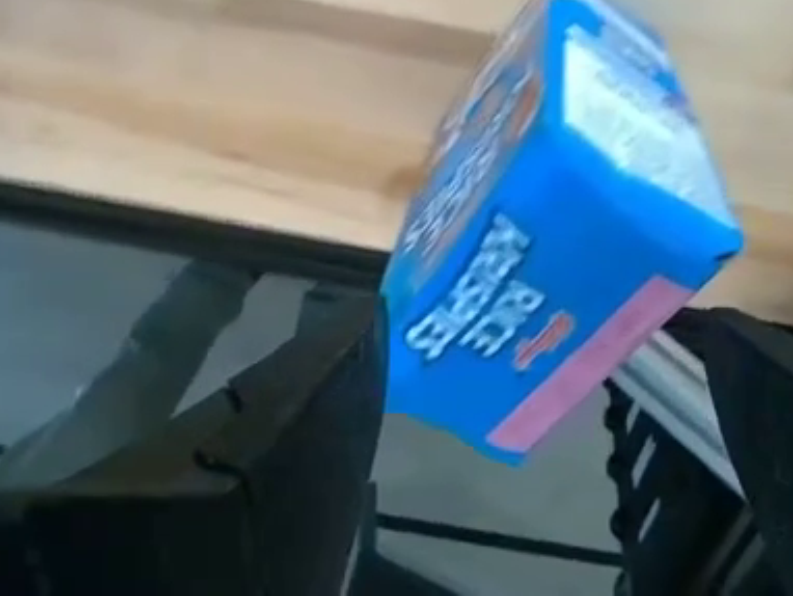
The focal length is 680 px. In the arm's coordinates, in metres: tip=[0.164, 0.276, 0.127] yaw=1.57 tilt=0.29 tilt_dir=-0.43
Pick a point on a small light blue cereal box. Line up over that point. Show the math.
Small light blue cereal box: at (561, 212)
Going straight down, the gripper lands at: (554, 295)
Offset right in the picture ≈ 0.000 m
Offset up in the picture ≈ 0.016 m
Picture right, in the arm's axes = (cos(yaw), sin(yaw)) = (cos(1.57), sin(1.57)) = (0.001, 1.000)
Picture up, in the arm's axes = (-sin(yaw), cos(yaw)) = (-1.000, 0.001)
Move = offset right * picture right + offset up * picture up = 0.000 * (0.001, 1.000) + 0.016 * (-1.000, 0.001) = (-0.016, 0.000) m
Goal = tip + move = (0.164, 0.276) + (-0.016, 0.000) = (0.148, 0.276) m
Length of the move = sqrt((-0.016)^2 + 0.000^2) = 0.016 m
Lined up already (within 0.02 m)? 0.016 < 0.02, so yes
